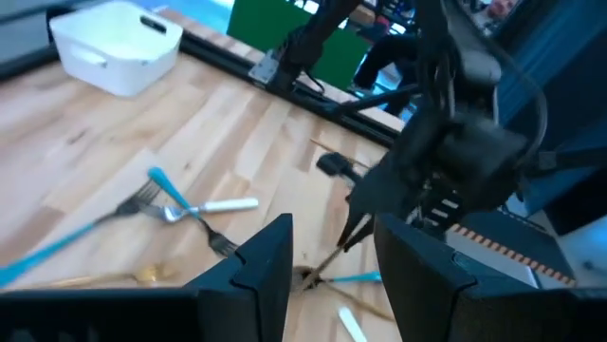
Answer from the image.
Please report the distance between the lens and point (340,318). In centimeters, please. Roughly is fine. 41 centimeters.
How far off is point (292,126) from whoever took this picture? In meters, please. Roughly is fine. 0.68 meters.
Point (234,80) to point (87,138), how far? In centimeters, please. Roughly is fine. 35 centimeters.
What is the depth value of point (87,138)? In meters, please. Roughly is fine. 0.45 meters.
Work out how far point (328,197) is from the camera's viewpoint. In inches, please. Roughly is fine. 22 inches.
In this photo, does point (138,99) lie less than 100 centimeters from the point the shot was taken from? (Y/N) Y.
